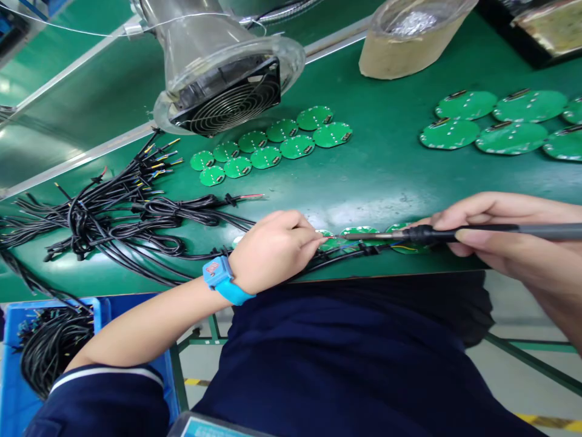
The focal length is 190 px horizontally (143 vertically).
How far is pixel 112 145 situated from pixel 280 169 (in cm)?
38.9

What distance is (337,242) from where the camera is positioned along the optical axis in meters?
0.252

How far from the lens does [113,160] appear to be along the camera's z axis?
32.2cm

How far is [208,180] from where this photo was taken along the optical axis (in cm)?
28.3

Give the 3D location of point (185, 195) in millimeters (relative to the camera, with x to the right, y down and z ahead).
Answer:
(-174, -52, 287)

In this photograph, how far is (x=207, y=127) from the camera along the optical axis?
223 millimetres

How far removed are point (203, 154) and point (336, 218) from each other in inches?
9.40

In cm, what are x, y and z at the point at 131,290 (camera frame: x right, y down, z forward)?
(-27.1, 16.8, 26.8)

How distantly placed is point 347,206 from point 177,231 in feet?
0.833

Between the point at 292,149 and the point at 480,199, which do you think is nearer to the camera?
the point at 480,199

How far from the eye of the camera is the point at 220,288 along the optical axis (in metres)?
0.164

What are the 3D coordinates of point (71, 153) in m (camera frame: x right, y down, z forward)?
(-0.695, -0.284, 0.441)

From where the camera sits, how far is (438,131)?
265mm

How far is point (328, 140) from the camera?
27.5 centimetres

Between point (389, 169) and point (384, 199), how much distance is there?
4.7cm

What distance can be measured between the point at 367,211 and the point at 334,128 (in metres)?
0.147

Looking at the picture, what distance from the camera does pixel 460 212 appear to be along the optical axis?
18.8 centimetres

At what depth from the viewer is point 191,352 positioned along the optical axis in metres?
0.729

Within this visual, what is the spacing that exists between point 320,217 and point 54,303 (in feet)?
1.876

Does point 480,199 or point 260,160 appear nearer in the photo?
point 480,199
